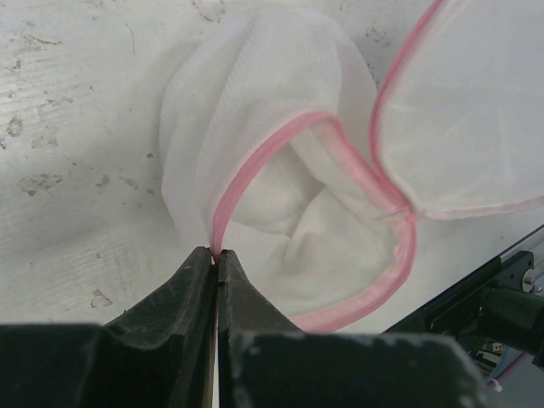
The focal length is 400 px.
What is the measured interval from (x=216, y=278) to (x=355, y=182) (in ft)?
0.435

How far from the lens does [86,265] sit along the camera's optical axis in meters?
0.229

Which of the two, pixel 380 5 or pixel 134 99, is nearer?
pixel 134 99

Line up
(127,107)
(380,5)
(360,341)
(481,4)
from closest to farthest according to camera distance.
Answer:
(360,341)
(481,4)
(127,107)
(380,5)

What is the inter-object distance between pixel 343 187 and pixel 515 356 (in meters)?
0.454

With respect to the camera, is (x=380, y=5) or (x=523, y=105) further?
(x=380, y=5)

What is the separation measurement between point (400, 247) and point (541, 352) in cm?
24.2

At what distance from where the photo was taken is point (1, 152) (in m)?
0.197

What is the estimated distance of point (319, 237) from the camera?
0.253 metres

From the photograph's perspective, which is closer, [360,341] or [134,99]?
[360,341]

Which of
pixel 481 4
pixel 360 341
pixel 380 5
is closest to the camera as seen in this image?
pixel 360 341

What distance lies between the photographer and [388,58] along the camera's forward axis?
0.351 metres

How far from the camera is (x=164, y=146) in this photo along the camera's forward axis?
24.5 centimetres

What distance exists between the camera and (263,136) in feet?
0.577

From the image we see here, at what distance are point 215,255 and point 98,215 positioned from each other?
127mm

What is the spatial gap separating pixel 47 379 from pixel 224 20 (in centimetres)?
26.9

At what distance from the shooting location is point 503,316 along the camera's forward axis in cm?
43.9

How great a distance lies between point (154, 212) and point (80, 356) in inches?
8.91

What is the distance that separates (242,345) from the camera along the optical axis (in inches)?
1.29

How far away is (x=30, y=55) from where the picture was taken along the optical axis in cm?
20.1

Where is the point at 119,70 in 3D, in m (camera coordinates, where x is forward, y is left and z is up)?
(0.227, 0.090, 0.079)

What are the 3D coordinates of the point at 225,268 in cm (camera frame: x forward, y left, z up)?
(11.8, 1.4, -1.9)

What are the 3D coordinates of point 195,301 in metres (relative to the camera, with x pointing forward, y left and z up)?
(0.092, 0.018, -0.023)
